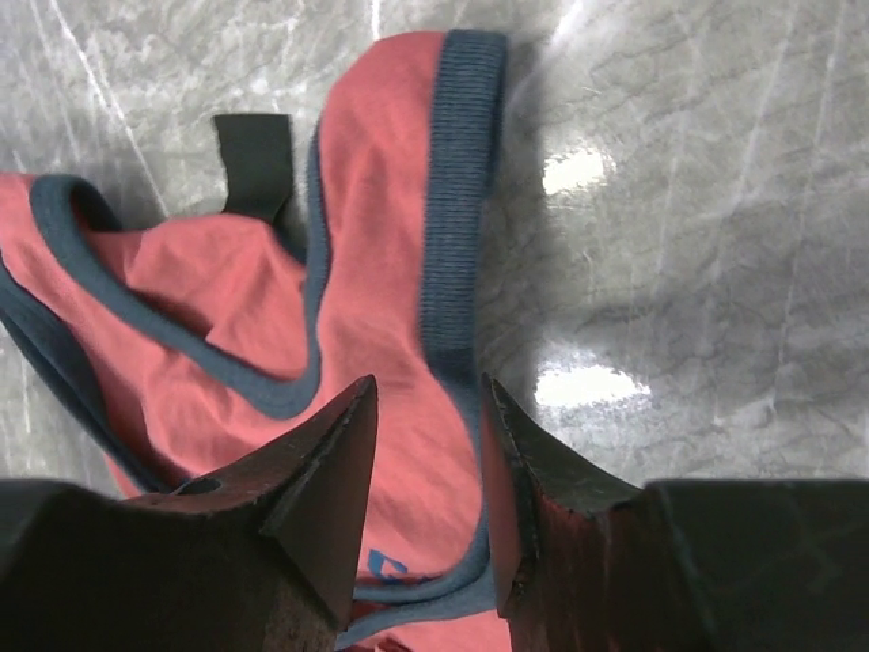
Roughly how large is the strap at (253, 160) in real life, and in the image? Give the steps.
Physical span ≈ 3.9 cm
Edges: (251, 114), (256, 216)
Span in pixels = √((256 - 251)² + (216 - 114)²) = 102 px
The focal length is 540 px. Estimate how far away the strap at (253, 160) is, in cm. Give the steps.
Distance from the camera = focal length · physical span / span in pixels = 540 · 3.9 / 102 = 20.6 cm
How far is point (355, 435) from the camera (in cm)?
11.6
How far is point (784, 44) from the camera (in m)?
0.122
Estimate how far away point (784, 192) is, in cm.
13.0
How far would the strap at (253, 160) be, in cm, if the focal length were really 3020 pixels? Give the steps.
Distance from the camera = focal length · physical span / span in pixels = 3020 · 3.9 / 102 = 115.5 cm
